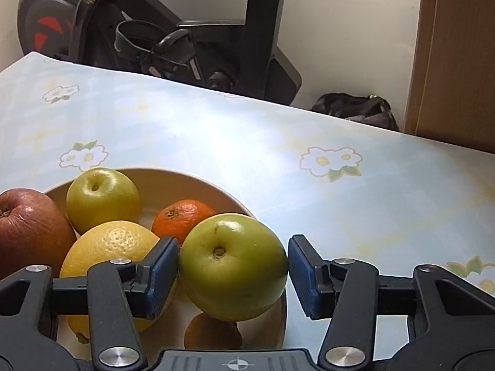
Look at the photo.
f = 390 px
Which direction should a lid resting on the yellow fruit at column 123, row 239 be shifted in the image to cover the green apple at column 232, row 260 instead, left or right? right
Using a depth slice that isolates whichever of the tangerine at column 174, row 220 and the green apple is nearer, would the slice contain the green apple? yes
If the yellow fruit at column 123, row 239 and the green apple were packed into a tray keeping their left-to-right order from the photo, which end would the yellow fruit at column 123, row 239 go in, right or left? left
Suppose a depth sensor's output is colored so far things are bright and near things are dark. Which of the tangerine at column 174, row 220 or the green apple shows up darker? the green apple
